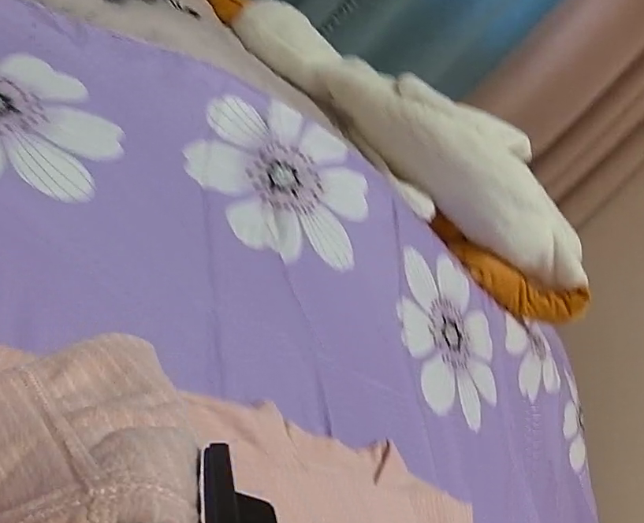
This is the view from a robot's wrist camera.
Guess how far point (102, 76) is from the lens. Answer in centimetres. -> Roughly 45.1 centimetres
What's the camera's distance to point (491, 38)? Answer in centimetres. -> Roughly 130.8 centimetres
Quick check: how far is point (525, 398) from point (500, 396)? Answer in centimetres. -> Roughly 12.9 centimetres
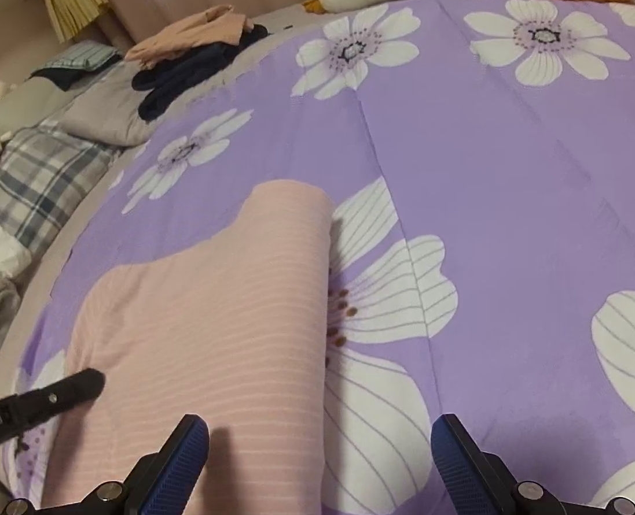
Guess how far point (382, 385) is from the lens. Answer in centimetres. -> Roughly 15.3 centimetres
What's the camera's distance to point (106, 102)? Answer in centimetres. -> Roughly 80.1 centimetres
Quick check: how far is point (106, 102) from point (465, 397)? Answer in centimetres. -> Roughly 105.6 centimetres
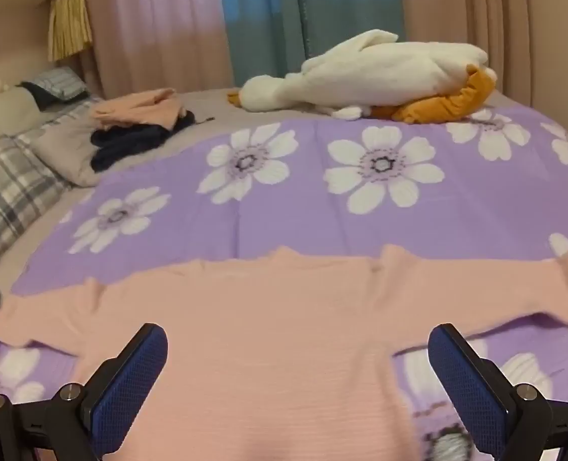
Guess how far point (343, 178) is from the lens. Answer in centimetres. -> Roughly 56.5 centimetres
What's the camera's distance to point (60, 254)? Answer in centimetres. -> Roughly 54.6 centimetres
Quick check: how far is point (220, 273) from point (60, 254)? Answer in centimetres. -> Roughly 42.0 centimetres
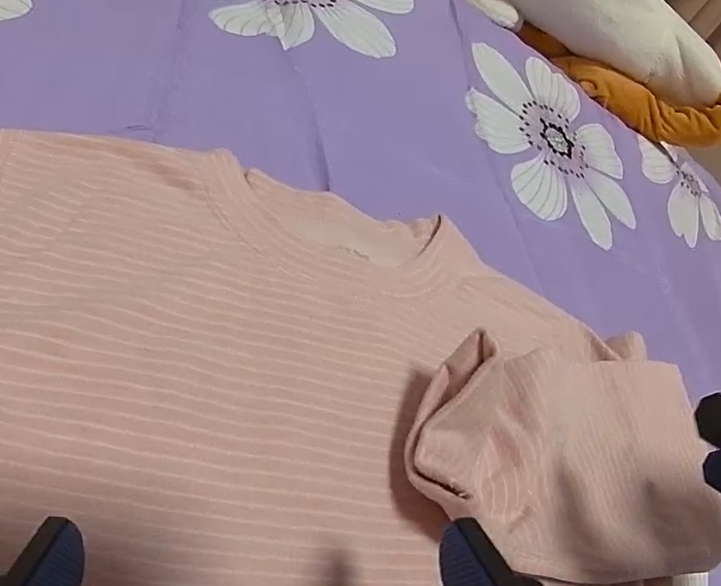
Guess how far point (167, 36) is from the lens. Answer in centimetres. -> Roughly 31.7 centimetres
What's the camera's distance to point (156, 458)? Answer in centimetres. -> Roughly 13.9 centimetres
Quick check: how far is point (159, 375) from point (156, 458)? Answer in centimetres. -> Roughly 2.9 centimetres
